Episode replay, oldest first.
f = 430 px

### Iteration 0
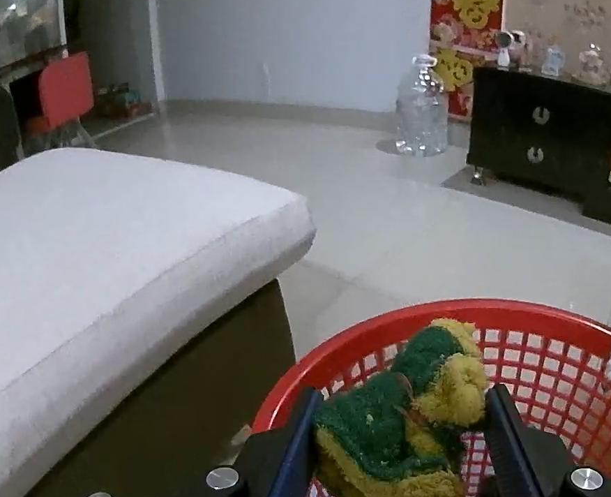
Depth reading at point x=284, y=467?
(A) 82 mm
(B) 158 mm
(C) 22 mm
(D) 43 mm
A

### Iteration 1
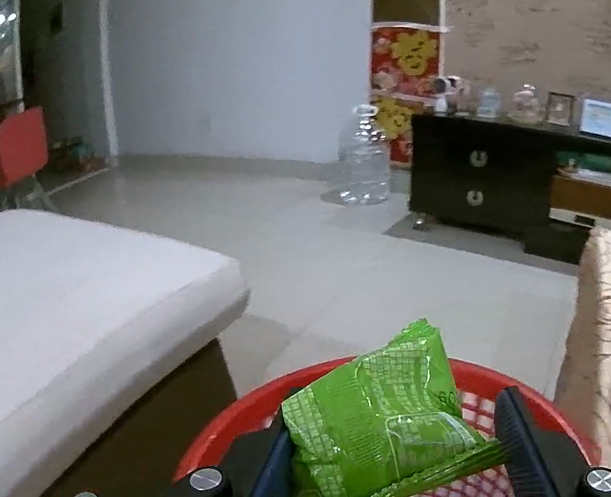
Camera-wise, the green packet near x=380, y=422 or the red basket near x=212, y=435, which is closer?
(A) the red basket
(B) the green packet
B

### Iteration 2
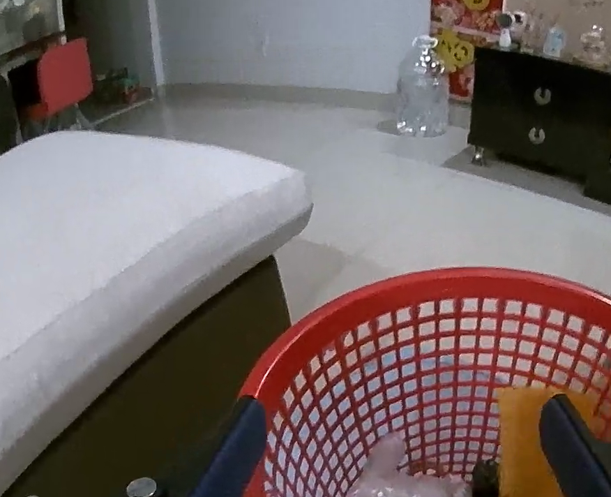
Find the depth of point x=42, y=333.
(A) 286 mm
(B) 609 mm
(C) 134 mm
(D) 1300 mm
A
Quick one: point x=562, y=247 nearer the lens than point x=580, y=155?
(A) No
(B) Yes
B
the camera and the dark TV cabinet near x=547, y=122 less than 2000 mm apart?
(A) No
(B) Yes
B
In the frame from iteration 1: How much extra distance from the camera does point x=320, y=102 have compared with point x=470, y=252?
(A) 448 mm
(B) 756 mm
B
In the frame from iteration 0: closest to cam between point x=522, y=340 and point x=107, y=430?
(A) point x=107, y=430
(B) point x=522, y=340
B
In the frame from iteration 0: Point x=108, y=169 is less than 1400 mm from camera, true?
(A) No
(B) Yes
B
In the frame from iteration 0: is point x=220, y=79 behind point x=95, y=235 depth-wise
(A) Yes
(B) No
A
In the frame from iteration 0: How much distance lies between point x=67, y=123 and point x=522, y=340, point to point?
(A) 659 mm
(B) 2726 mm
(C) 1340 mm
B
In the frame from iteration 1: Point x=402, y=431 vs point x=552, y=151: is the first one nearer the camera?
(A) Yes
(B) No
A
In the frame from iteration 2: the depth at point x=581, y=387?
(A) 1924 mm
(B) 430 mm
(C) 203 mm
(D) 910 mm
C
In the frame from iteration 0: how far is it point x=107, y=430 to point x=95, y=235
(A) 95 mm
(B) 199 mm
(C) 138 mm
B
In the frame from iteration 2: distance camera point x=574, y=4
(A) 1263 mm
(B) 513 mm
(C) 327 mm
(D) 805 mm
A
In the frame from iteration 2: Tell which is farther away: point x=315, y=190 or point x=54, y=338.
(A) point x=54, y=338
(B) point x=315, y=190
B
